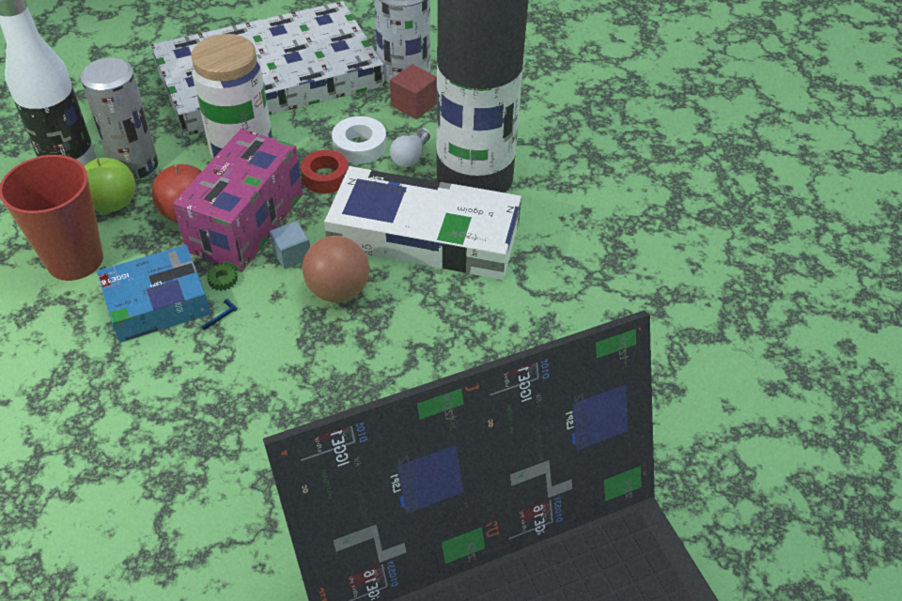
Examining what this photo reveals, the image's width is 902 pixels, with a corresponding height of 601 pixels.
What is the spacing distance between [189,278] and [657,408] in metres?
0.471

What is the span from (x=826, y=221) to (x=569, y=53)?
0.399 m

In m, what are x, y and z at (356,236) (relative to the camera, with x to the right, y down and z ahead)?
(-0.098, -0.067, 1.013)

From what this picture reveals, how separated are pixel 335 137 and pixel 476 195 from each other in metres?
0.199

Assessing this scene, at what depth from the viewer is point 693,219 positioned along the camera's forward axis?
1074mm

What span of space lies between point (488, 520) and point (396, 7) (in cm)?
63.1

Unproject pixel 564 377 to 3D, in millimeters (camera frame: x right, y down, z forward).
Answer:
(86, 59, 740)

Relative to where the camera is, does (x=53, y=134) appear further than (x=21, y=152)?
No

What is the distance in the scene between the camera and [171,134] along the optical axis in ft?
3.784

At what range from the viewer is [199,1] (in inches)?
52.52

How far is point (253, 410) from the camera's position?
90.3 cm

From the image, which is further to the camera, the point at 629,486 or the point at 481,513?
the point at 629,486

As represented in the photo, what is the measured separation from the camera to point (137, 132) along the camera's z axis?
1055mm

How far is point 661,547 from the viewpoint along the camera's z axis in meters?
0.807

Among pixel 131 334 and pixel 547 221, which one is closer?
pixel 131 334

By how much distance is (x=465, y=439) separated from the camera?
0.729 m

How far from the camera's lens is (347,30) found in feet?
4.056
